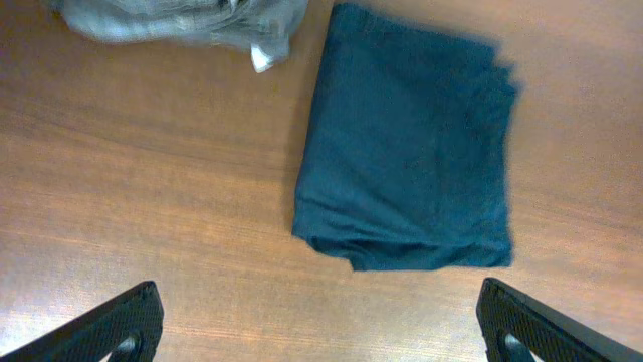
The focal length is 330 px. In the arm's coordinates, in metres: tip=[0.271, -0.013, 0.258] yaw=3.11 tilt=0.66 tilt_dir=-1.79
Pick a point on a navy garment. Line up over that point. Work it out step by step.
Navy garment: pixel (400, 202)
Where the gripper would land: (283, 259)
Offset right in the picture ~ 0.126 m
Offset up in the picture ~ 0.063 m
Picture right, in the arm's axes = (cos(yaw), sin(yaw)) = (cos(3.11), sin(3.11)) = (-1.000, 0.032)
Picture up, in the arm's axes = (-sin(yaw), cos(yaw)) = (-0.032, -1.000)
Move = offset right * picture right + offset up * picture up = 0.126 * (-1.000, 0.032) + 0.063 * (-0.032, -1.000) = (-0.128, -0.059) m
New position = tip + move = (0.271, -0.013) + (-0.128, -0.059) = (0.143, -0.072) m
Distance to move = sqrt((-0.128)**2 + (-0.059)**2) = 0.141 m
Already lined up (within 0.02 m)? 0.141 >= 0.02, so no
